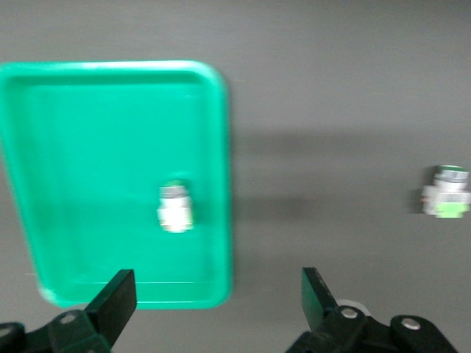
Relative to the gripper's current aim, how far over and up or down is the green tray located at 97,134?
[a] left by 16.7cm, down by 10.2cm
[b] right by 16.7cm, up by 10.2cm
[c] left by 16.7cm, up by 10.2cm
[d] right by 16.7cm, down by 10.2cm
[c]
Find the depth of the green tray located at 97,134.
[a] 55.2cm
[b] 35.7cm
[b]
